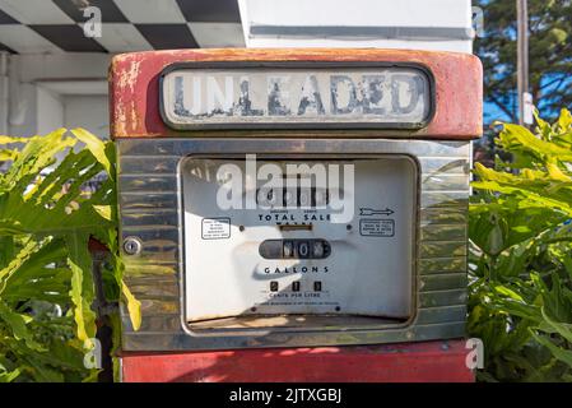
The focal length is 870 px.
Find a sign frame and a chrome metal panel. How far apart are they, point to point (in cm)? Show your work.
Sign frame: pixel (300, 66), depth ≈ 138.9 cm
Chrome metal panel: pixel (168, 249), depth ≈ 139.3 cm
Difference across the image ≈ 35.9 cm
Depth difference = 139.3 − 138.9 = 0.4 cm
Straight-line distance = √(difference across the image² + depth difference²) = √(35.9² + 0.4²) = 35.9 cm
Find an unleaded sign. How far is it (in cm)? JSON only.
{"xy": [296, 97], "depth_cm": 139.1}
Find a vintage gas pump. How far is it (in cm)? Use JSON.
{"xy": [296, 213], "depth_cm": 150.0}
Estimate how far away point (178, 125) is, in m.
1.373
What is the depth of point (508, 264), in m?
1.658
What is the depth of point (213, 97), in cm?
138.3
